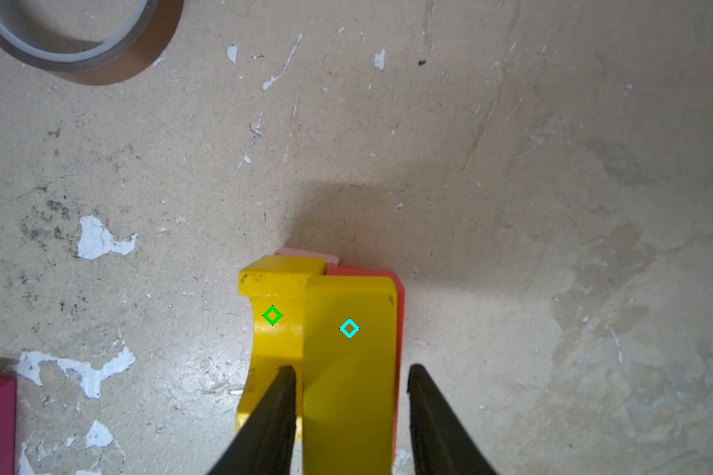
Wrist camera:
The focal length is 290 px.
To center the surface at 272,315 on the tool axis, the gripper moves 3 cm to the left and 1 cm up.
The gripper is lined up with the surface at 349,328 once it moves 0 cm to the right and 2 cm up.
